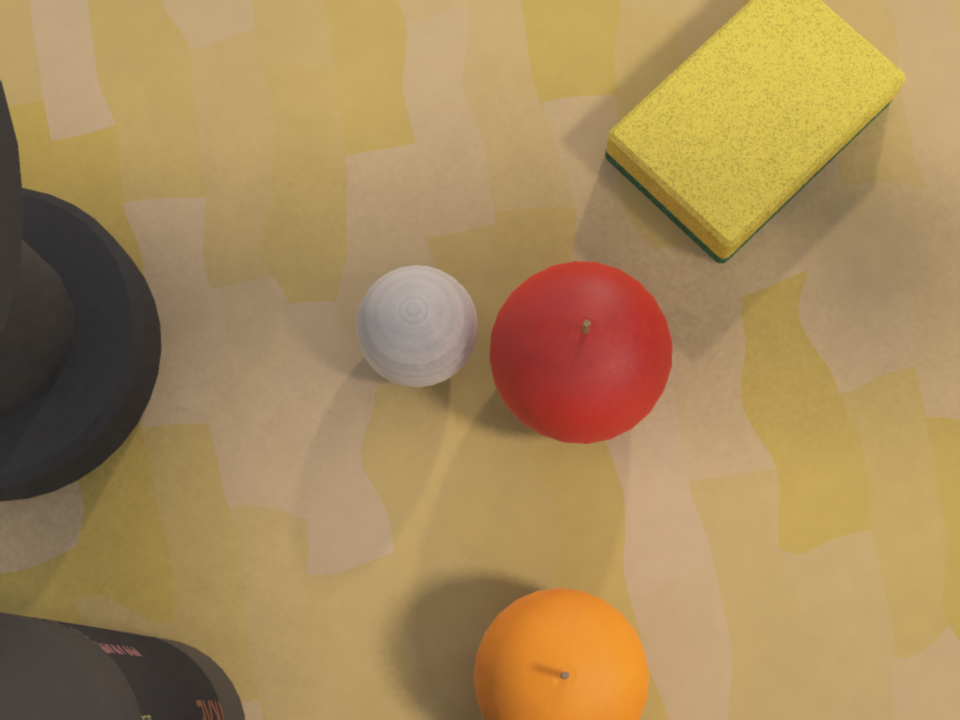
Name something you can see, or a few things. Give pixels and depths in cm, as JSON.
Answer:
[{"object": "ball", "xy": [417, 326], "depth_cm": 50.3}]

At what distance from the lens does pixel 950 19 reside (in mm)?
581

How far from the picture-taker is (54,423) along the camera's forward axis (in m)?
0.509

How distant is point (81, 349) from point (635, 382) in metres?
0.212

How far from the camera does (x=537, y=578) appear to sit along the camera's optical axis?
20.72 inches

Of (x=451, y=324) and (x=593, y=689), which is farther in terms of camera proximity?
(x=451, y=324)

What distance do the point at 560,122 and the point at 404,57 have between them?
7.4cm

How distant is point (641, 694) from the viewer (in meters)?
0.474

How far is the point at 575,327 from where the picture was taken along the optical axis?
1.588 ft

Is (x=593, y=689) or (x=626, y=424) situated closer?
(x=593, y=689)

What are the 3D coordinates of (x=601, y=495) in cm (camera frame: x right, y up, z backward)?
(4.8, -5.4, -53.4)

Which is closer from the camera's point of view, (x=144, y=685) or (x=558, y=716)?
(x=144, y=685)

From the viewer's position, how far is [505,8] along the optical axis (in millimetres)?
586

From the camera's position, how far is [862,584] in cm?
52.4

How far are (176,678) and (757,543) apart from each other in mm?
230

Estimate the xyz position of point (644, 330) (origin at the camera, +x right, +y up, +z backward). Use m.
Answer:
(0.060, 0.011, -0.489)

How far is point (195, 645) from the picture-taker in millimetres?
522

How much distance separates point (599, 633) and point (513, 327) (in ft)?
0.375
